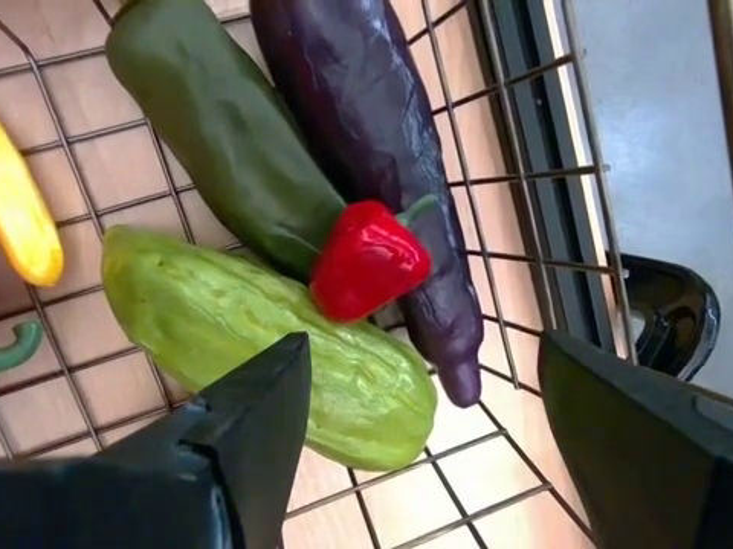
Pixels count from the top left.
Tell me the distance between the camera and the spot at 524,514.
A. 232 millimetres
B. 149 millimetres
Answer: A. 232 millimetres
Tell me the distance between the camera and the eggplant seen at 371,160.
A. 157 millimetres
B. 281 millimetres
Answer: A. 157 millimetres
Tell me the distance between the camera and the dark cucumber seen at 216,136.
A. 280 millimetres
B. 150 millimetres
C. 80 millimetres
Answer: B. 150 millimetres
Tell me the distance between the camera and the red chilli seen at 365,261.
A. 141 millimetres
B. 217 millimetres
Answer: A. 141 millimetres
